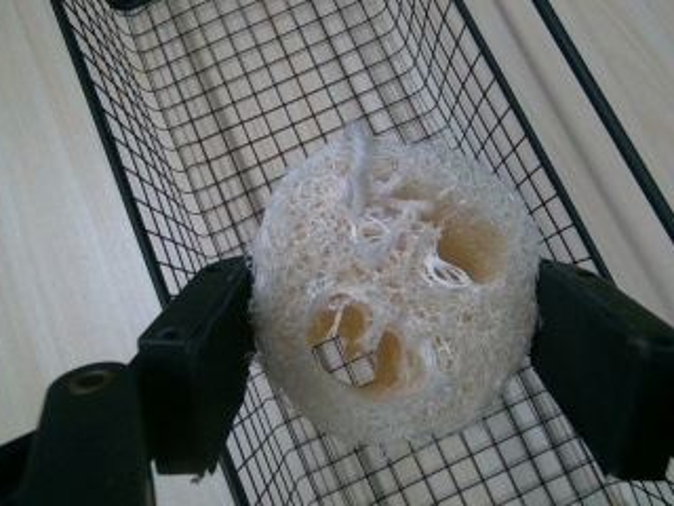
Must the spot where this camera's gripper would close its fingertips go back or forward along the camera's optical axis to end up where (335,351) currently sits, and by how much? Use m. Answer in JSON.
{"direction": "forward", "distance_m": 0.121}

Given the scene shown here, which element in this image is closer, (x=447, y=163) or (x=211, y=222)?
(x=447, y=163)

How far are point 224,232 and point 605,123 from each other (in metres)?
0.212

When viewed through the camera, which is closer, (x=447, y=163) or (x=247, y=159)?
(x=447, y=163)

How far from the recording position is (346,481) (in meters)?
0.224

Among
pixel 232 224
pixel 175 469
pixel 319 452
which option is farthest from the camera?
pixel 232 224

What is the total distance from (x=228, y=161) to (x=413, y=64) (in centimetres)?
11.8

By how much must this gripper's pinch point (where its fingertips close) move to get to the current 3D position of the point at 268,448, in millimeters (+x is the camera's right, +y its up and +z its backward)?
(-45, -91, -117)

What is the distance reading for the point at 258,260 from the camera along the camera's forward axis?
0.297 ft

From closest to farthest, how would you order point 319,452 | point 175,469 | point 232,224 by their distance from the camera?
1. point 175,469
2. point 319,452
3. point 232,224

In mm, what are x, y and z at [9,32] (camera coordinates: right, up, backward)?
(-195, 131, -275)

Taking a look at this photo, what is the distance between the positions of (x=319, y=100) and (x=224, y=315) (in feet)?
0.668

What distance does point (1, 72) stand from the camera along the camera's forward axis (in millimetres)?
271

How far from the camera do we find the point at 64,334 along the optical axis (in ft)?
0.799

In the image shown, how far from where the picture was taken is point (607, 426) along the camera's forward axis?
0.071 m

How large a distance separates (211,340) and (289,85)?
216 millimetres

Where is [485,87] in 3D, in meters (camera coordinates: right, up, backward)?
(0.083, 0.092, -0.253)

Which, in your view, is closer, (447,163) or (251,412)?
(447,163)

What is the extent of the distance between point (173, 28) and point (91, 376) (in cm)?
25.8

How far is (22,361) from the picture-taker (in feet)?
0.795

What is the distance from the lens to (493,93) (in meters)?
0.252

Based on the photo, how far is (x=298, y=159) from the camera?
0.252 meters

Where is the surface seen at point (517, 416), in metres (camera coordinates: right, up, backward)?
(0.090, -0.081, -0.225)

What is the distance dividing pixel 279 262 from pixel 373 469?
0.175 metres

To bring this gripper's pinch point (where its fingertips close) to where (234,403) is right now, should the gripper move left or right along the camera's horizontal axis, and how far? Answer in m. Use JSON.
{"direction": "left", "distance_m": 0.030}

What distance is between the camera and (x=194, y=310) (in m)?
0.076

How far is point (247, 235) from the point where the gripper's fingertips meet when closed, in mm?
148
